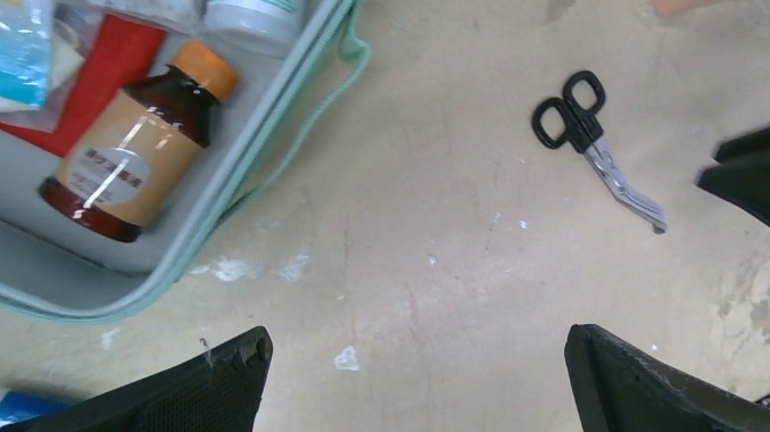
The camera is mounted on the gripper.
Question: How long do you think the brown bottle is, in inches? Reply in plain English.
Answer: Taking its longest dimension, the brown bottle measures about 3.8 inches.

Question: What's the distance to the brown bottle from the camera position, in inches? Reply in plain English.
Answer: The brown bottle appears at a camera distance of 8.5 inches.

